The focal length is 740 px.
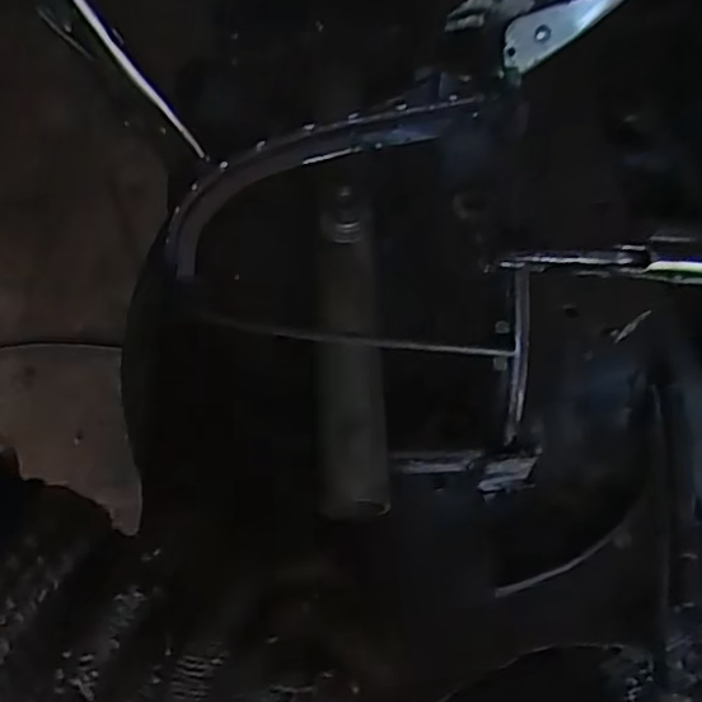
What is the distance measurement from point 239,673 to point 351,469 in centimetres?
10.7

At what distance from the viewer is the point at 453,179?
0.446m

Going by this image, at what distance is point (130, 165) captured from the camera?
5.292 feet

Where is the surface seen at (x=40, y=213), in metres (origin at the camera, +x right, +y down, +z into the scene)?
(-0.797, -0.354, 1.893)

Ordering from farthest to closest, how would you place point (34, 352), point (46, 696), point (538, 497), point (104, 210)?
point (104, 210), point (34, 352), point (538, 497), point (46, 696)

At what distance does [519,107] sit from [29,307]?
1.398 meters

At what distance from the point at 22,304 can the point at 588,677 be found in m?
1.449

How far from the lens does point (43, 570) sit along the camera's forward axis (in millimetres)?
266

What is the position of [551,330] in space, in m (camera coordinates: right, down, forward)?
(0.113, -0.012, 0.417)

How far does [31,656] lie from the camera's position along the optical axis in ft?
0.827

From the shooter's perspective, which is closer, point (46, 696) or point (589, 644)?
point (46, 696)

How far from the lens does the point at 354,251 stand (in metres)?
0.385

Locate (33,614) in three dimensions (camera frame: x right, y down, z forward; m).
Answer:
(-0.111, 0.092, 0.258)

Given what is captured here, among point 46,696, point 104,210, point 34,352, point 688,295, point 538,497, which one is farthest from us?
point 104,210

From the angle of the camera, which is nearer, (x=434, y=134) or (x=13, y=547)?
(x=13, y=547)

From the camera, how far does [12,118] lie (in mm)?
1885

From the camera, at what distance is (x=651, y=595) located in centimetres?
33.8

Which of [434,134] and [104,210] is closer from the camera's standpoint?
[434,134]

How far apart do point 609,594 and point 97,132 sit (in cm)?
161.9

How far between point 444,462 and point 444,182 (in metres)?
0.179

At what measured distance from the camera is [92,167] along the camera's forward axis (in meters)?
1.716

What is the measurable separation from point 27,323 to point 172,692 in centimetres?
138.3

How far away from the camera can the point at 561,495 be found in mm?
368
